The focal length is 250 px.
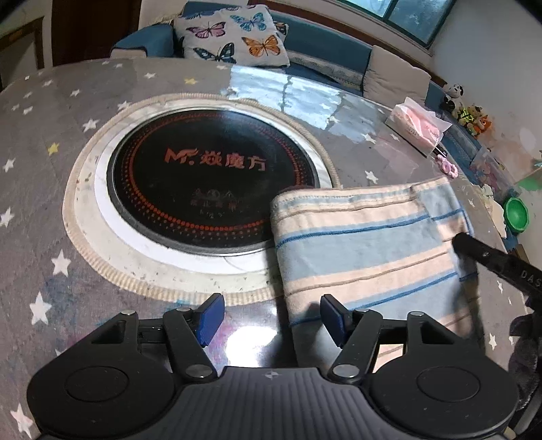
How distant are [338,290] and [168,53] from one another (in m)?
1.51

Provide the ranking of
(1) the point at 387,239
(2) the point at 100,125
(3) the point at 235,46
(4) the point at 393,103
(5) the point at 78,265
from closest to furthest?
(5) the point at 78,265 → (1) the point at 387,239 → (2) the point at 100,125 → (3) the point at 235,46 → (4) the point at 393,103

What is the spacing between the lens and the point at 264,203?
0.811 feet

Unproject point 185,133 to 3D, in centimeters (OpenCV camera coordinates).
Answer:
(-10.6, -12.9, 27.6)

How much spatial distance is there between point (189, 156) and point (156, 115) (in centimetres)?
10.2

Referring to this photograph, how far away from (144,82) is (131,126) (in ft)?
0.47

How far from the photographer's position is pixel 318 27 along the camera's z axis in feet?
4.13

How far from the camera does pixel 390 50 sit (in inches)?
67.45

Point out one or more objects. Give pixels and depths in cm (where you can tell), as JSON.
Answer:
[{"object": "pink ring toy", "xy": [447, 167]}, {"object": "butterfly cushion", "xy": [229, 34], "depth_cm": 103.8}, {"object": "folded striped cloth", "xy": [369, 243], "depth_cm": 19.6}, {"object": "star-patterned tablecloth", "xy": [44, 175]}, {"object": "round black induction cooktop", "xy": [212, 183], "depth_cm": 24.3}, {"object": "pink tissue pack", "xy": [420, 125], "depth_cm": 42.8}]

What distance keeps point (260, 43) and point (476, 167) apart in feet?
5.67

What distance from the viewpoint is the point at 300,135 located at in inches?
13.18

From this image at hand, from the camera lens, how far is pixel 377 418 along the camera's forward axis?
41mm

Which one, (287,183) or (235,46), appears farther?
(235,46)

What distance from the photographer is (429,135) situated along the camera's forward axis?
0.42 meters

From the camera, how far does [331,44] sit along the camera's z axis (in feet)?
4.44

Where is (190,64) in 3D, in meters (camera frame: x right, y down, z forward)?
(-0.163, -0.348, 0.397)

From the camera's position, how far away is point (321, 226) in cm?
20.5

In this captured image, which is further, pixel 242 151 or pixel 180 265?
pixel 242 151
